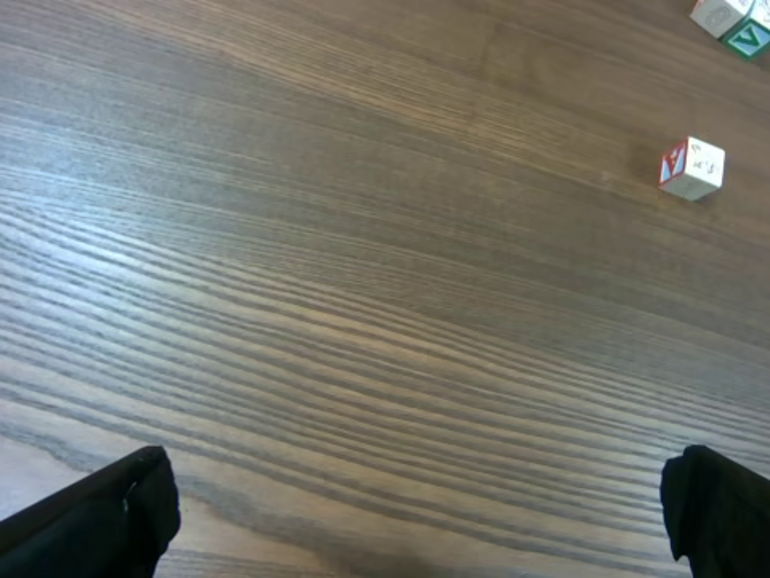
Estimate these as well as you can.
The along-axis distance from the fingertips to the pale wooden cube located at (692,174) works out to 10.9 inches.
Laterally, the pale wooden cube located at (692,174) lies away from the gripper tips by 7.0 inches right.
